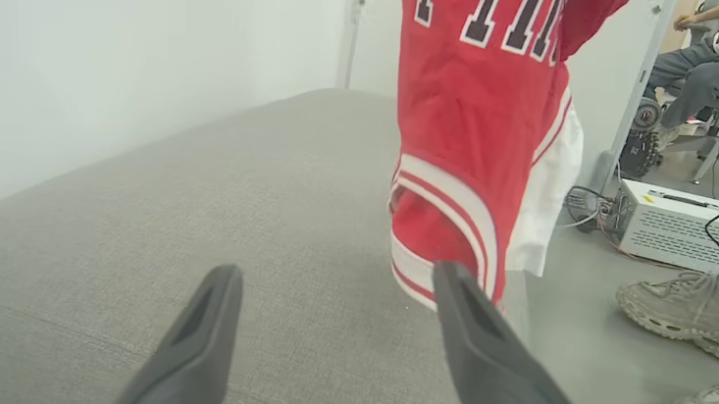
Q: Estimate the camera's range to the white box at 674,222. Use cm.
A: ~121.0 centimetres
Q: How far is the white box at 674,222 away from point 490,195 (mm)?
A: ~1199 millimetres
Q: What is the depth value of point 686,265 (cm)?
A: ~122.4 centimetres
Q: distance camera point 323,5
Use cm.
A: ~136.7 centimetres
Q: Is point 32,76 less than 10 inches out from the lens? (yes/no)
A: no
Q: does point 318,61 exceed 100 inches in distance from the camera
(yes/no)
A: no
